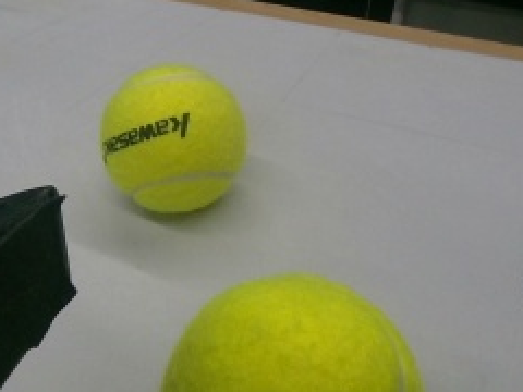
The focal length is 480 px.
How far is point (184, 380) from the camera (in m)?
0.101
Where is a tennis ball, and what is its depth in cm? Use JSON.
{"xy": [293, 375], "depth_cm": 9.2}
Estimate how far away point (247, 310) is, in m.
0.106
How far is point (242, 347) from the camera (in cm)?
9.8
